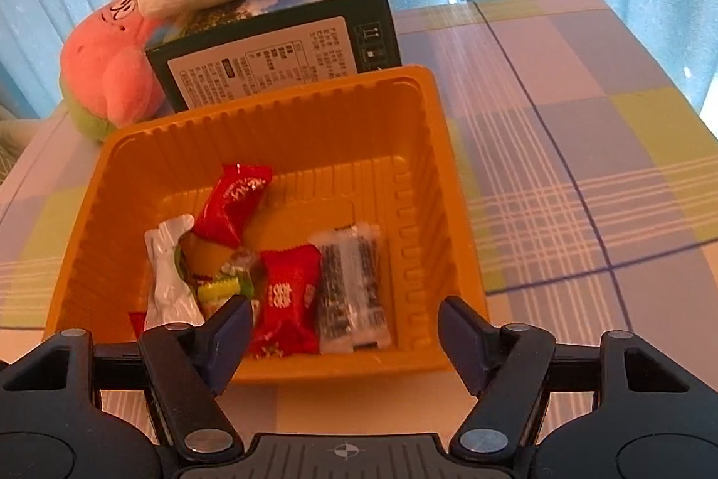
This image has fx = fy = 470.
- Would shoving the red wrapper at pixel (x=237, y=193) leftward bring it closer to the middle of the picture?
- no
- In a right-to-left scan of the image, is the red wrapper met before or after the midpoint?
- after
